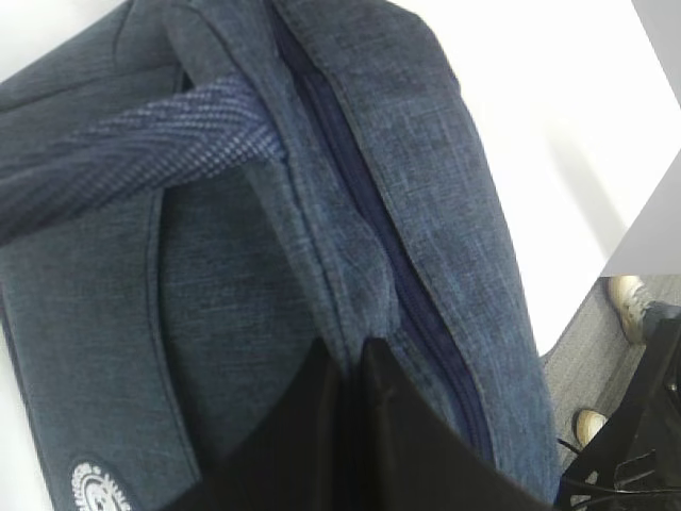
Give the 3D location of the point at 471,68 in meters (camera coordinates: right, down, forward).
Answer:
(0.115, -0.149, 0.462)

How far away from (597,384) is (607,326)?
0.170 meters

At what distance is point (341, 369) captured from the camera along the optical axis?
101mm

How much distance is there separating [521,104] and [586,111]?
0.356 feet

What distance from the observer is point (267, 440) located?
0.257 feet

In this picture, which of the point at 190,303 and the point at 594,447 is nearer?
the point at 190,303

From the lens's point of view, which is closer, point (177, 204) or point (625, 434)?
point (177, 204)

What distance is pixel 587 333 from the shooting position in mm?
1448

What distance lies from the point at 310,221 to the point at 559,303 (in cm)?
44.5

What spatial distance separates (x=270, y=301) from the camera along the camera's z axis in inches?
4.99

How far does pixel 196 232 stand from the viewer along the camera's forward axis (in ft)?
0.447

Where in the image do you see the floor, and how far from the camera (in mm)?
(629, 351), 1553 mm

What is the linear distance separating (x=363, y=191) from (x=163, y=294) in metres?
0.062

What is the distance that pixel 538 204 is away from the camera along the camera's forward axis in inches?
19.53

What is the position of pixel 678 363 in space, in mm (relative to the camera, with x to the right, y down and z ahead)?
(329, 122, 514)

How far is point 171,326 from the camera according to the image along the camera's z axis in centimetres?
14.2

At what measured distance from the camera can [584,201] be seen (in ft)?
1.762

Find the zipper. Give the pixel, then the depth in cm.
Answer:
[351,170], 13.1 cm

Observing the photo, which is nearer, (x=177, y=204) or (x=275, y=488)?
(x=275, y=488)
